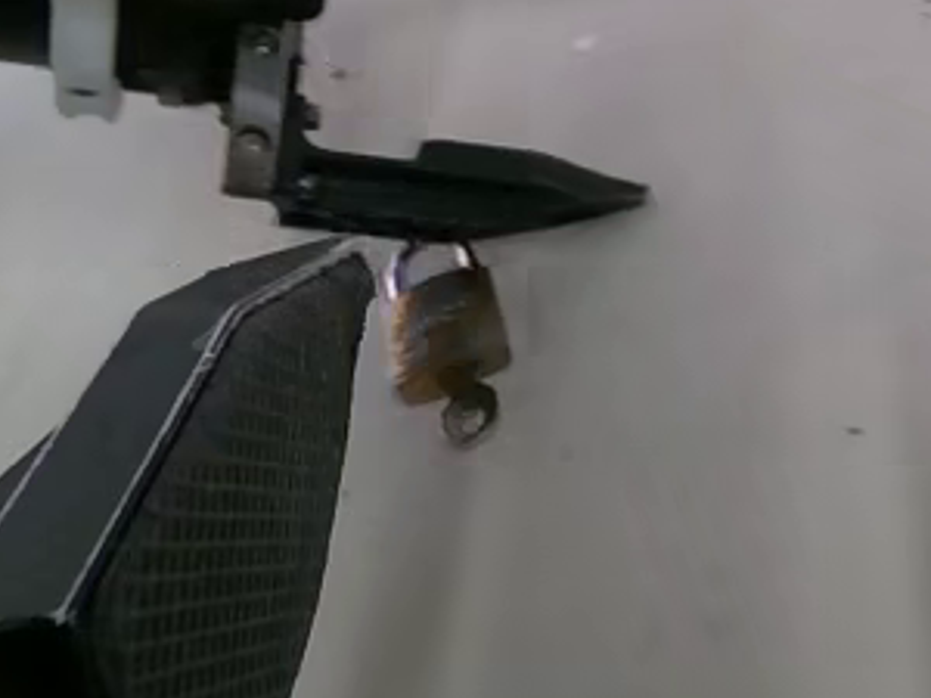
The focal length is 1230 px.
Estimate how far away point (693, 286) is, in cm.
22.8
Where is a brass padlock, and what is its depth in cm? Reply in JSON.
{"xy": [451, 330], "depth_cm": 23.3}
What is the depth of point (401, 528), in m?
0.212
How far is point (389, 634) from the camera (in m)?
0.199
